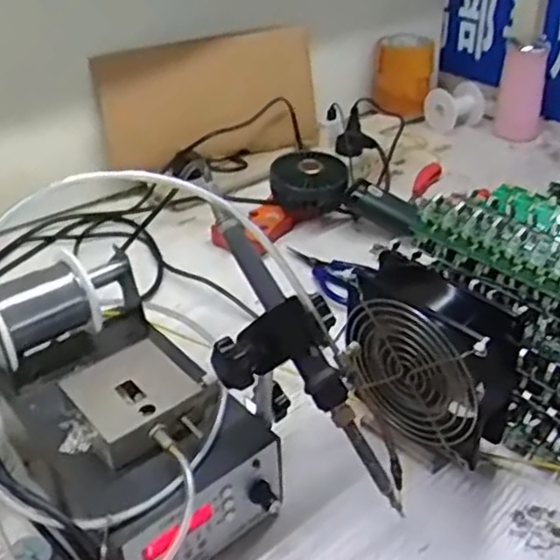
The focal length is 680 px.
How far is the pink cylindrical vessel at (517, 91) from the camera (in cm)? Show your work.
Endpoints: (526, 45), (514, 142)
Physical size ~ 14.1 cm
Size in the image = sqrt((526 - 514)**2 + (142 - 45)**2) = 98 px
Distance from the camera = focal length * physical size / size in the image = 680 * 14.1 / 98 = 97.8 cm
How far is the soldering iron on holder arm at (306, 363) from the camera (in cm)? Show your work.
Endpoints: (236, 220), (390, 504)
Physical size ~ 18.9 cm
Size in the image = sqrt((390 - 236)**2 + (504 - 220)**2) = 323 px
Distance from the camera = focal length * physical size / size in the image = 680 * 18.9 / 323 = 39.8 cm
